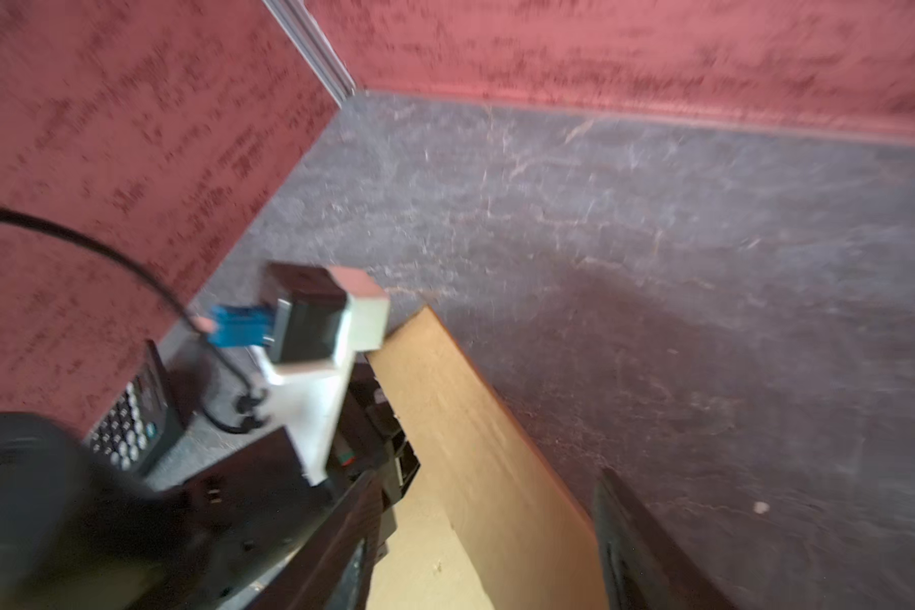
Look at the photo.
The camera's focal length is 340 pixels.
quick check: the cardboard at (523, 528) left or right of the tool tip Answer: right
image from the wrist: is it up or down to get on the cardboard at (523, 528) Answer: down
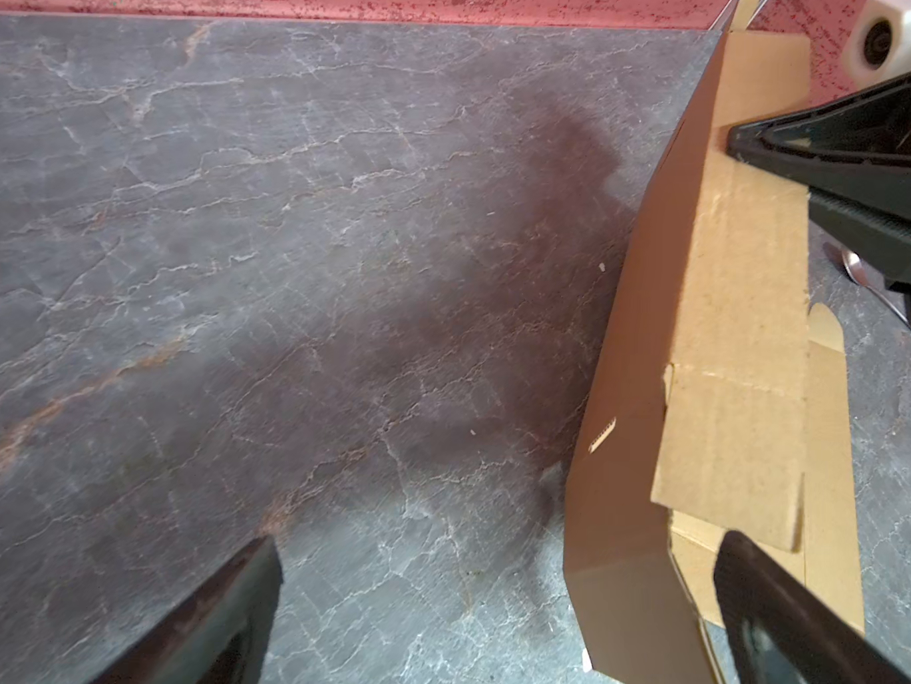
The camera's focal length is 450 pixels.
quick check: the box at (717, 407) left or right of the tool tip Answer: right
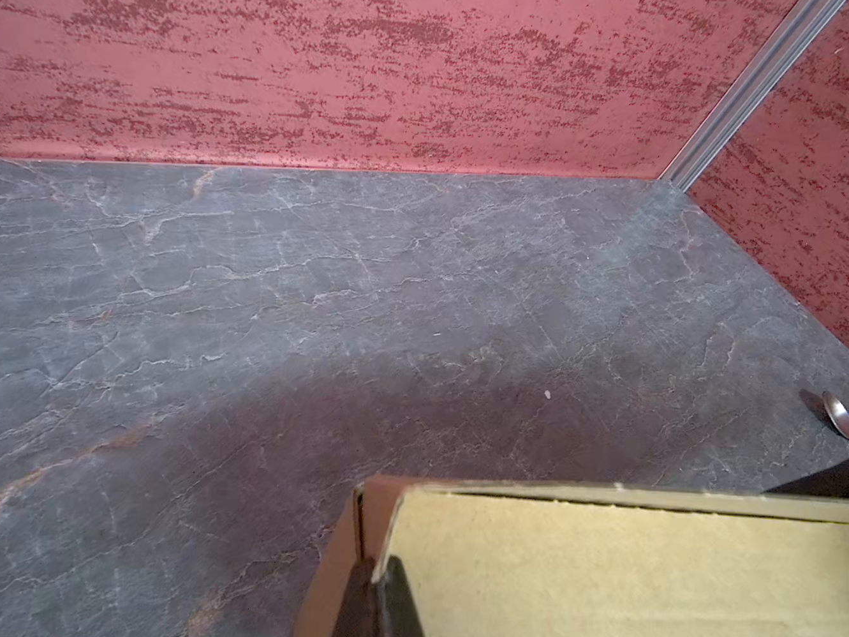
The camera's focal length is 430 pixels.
quick check: the box at (604, 605) left or right of the tool tip Answer: right
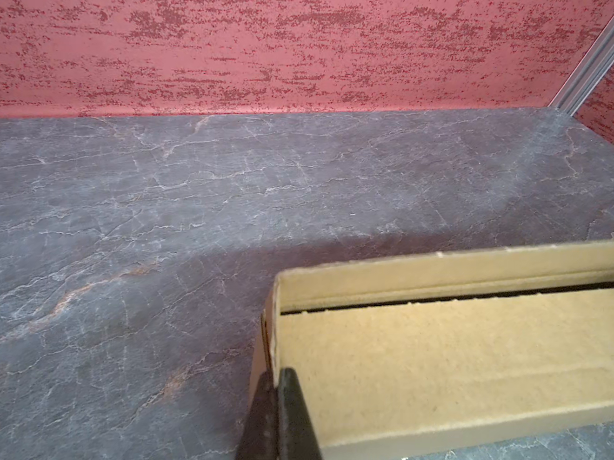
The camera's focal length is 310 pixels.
quick check: the box at (443, 351) left or right of the tool tip Answer: right
